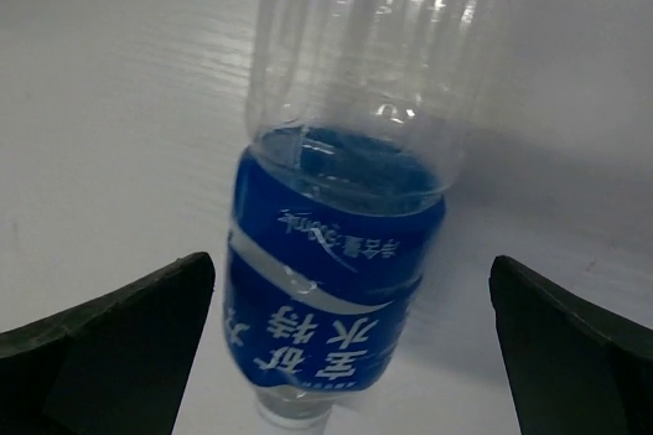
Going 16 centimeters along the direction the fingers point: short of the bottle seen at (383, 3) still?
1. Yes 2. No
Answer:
2
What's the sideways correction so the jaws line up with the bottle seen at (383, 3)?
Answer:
1.1 centimeters to the right
